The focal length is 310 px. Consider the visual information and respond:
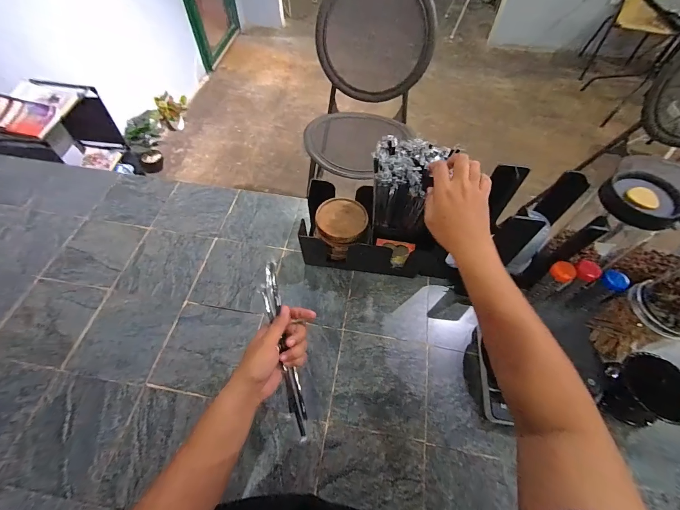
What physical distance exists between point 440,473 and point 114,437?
0.481 m

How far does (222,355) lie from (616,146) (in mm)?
1606

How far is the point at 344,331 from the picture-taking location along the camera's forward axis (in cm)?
55.4

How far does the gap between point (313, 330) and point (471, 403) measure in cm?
28.3

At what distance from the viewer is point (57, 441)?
45.6 centimetres

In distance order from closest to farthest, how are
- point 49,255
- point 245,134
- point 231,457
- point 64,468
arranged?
point 231,457 → point 64,468 → point 49,255 → point 245,134

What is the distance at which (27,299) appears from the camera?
57.7 centimetres

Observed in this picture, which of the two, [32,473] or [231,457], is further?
[32,473]

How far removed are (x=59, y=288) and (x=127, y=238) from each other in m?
0.145

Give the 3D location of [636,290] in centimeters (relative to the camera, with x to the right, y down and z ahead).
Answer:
(46.0, 5.5, 48.0)

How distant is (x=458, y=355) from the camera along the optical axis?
0.538m

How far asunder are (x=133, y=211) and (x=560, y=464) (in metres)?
0.846

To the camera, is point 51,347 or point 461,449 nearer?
point 461,449

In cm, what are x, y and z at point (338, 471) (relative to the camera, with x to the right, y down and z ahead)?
(-0.3, 31.0, 44.4)

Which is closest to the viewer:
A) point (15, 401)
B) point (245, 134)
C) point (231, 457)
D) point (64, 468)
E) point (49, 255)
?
point (231, 457)

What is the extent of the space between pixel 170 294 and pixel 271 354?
0.323 m

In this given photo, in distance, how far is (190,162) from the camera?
2.298m

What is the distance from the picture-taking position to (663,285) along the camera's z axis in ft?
1.439

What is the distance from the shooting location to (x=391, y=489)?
43.4 cm

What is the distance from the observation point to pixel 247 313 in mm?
575

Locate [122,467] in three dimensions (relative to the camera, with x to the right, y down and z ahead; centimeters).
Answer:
(-31.0, 30.2, 44.0)

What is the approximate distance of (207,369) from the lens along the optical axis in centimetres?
51.6

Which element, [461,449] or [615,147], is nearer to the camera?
[461,449]
